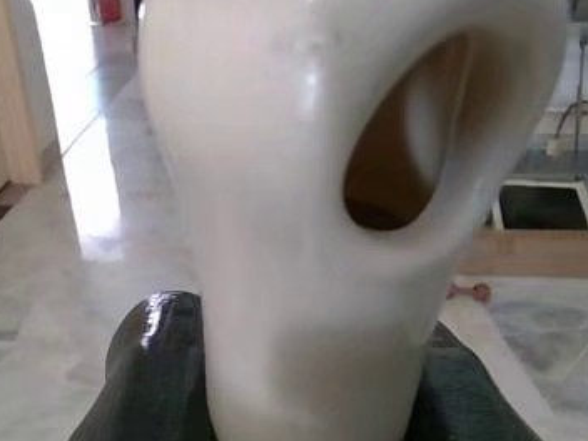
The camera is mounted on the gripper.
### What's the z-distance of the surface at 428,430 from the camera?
Around 7cm.

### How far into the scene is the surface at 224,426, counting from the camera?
Around 6cm.

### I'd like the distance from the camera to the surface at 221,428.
Around 7cm.

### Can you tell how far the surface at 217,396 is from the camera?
Around 6cm.

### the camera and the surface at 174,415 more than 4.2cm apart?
Yes.

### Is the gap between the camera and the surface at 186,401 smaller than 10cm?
Yes.

